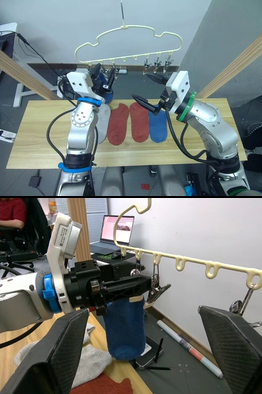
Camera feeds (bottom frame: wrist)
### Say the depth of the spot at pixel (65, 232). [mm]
178 millimeters.

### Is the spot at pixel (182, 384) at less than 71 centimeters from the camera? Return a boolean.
False

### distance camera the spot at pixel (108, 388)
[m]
0.288 meters.

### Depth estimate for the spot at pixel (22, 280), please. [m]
0.184 meters.

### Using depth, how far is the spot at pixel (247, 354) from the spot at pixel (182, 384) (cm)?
102.9 centimeters.

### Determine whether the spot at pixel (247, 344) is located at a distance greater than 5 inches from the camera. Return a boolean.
False

